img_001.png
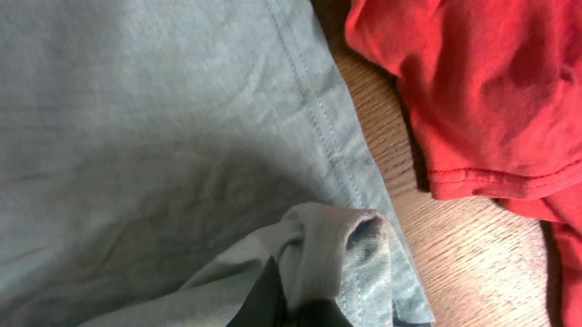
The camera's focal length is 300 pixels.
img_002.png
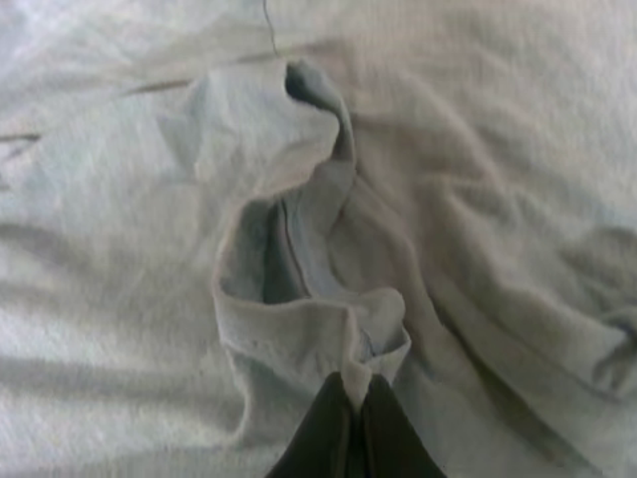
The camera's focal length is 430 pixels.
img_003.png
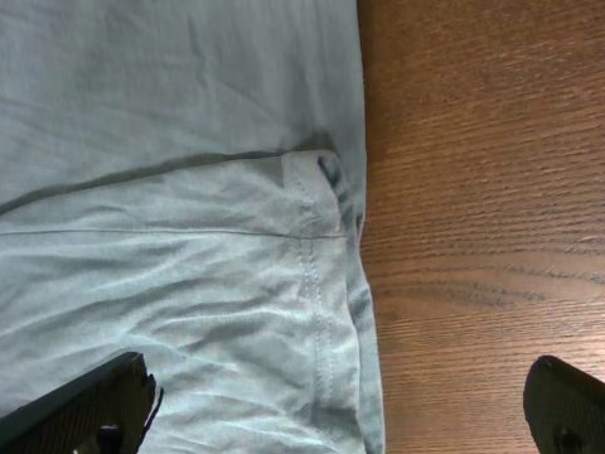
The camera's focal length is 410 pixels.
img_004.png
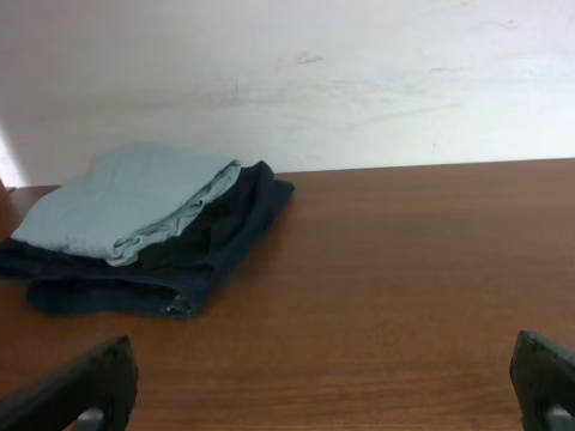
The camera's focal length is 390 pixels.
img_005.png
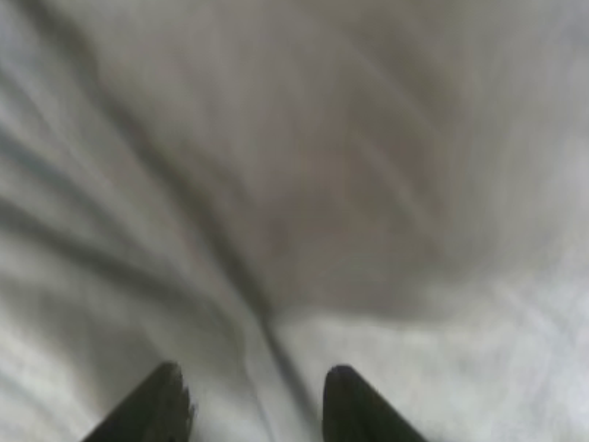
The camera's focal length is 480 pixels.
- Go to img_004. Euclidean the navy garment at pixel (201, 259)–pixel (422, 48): 0.405 metres
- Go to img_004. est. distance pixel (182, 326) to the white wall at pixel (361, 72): 0.407 metres
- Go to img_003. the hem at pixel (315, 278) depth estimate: 0.179 metres
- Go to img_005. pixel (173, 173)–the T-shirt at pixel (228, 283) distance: 0.031 metres
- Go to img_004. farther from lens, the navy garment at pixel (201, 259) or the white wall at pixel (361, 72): the white wall
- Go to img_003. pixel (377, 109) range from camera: 0.163 metres
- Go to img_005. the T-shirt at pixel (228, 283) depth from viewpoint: 0.117 metres
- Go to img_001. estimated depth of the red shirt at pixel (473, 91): 0.113 metres
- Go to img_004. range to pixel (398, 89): 0.548 metres
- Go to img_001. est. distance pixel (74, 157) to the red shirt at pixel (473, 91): 0.195 metres
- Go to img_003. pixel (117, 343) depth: 0.214 metres
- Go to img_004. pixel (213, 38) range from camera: 0.553 metres
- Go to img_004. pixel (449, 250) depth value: 0.401 metres
